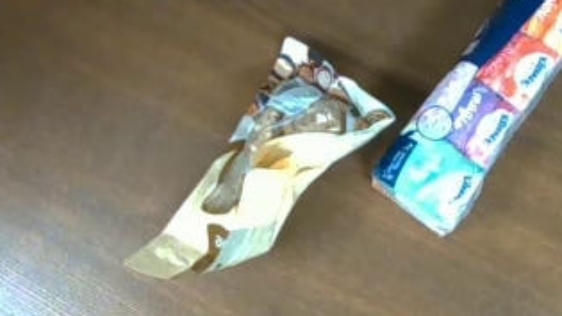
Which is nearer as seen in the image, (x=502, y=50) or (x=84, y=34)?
(x=502, y=50)

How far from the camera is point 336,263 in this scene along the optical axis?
462mm

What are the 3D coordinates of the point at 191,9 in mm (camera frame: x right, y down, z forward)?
(-75, -129, 525)

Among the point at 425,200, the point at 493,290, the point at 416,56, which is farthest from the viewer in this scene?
the point at 416,56

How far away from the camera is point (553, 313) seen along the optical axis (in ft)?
1.409

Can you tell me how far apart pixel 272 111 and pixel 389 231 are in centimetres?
13.3

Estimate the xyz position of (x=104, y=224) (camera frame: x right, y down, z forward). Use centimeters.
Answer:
(-13.7, 5.3, 49.4)

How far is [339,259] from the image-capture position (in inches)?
18.20

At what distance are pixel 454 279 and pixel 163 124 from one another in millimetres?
271

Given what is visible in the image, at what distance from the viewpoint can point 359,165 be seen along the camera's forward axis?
0.476m

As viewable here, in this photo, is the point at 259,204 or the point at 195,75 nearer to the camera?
the point at 259,204

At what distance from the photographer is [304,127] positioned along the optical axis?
17.08 inches

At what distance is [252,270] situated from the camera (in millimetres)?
470

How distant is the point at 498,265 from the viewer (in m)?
0.443

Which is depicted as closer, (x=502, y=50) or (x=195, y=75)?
(x=502, y=50)

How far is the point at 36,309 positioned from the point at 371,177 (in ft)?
0.920

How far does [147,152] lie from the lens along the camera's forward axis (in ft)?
1.649

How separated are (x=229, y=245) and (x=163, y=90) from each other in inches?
6.40

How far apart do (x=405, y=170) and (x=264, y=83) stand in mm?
155

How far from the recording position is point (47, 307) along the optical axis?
0.486 m

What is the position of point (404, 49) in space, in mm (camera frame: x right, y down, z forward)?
(107, -94, 492)

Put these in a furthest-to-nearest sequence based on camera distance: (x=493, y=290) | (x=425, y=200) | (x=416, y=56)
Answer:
(x=416, y=56), (x=493, y=290), (x=425, y=200)
